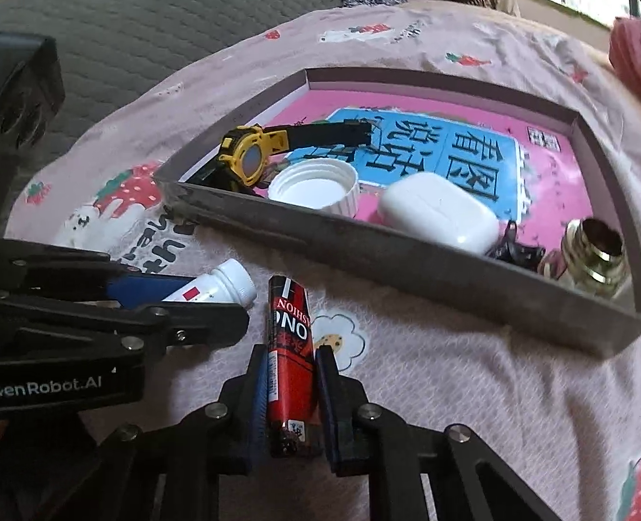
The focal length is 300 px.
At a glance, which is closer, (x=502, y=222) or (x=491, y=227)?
(x=491, y=227)

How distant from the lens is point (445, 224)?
0.120 m

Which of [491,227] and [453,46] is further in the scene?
[453,46]

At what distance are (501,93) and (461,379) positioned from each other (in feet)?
0.848

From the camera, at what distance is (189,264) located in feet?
0.581

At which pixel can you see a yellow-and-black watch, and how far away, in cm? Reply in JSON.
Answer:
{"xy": [248, 157], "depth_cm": 18.0}

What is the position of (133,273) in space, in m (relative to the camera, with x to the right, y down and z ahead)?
(-0.092, 0.005, 0.125)

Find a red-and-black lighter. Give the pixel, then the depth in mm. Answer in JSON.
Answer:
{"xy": [290, 365], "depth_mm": 105}

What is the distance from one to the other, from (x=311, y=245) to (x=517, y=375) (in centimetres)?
11.7

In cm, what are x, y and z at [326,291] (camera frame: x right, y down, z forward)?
(0.3, 1.6, 14.9)

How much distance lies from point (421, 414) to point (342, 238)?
8.2 centimetres

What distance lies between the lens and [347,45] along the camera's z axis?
42.7cm

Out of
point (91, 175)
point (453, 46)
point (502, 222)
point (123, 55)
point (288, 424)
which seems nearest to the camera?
point (288, 424)

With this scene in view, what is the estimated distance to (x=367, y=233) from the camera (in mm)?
117

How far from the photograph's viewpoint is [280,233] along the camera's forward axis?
15.2cm

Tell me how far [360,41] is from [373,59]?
13.6cm

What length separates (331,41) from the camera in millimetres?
462

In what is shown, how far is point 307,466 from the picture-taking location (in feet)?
0.314

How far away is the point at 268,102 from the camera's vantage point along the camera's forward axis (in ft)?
0.880
